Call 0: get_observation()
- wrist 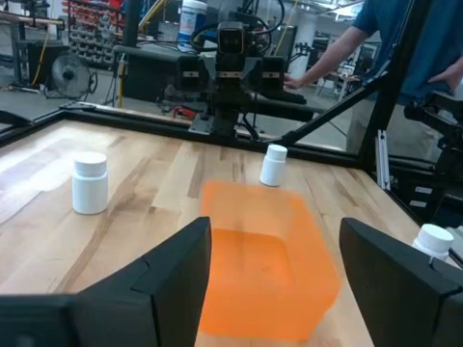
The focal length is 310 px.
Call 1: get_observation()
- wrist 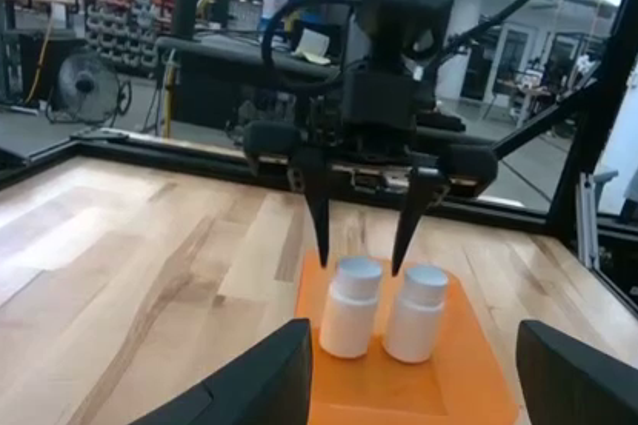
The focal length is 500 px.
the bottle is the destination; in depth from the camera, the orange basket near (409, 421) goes farther
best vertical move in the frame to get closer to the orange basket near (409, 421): down
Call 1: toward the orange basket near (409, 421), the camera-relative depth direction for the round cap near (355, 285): closer
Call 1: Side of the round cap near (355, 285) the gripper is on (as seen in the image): right
